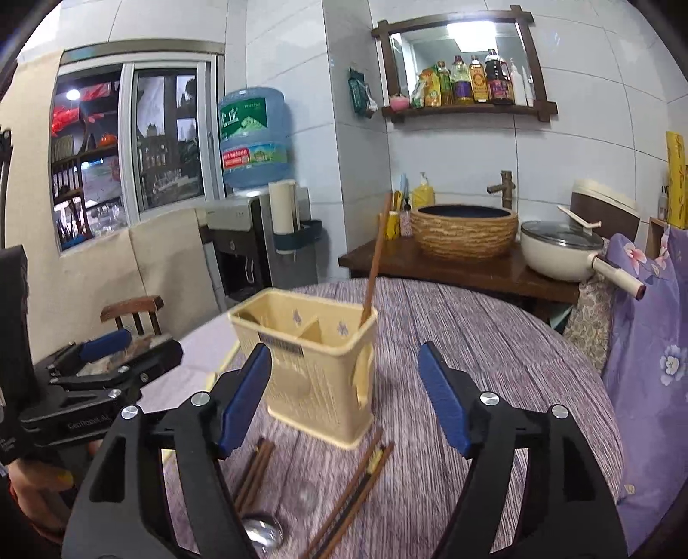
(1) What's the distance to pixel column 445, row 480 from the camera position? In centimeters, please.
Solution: 19.6 centimeters
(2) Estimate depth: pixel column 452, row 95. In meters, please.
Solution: 0.809 meters
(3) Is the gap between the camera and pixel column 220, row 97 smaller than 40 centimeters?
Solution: No
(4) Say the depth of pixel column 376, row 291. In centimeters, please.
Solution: 62.5 centimeters
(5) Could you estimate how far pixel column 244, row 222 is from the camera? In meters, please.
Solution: 0.807 meters
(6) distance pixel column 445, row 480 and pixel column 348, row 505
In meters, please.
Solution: 0.101 meters
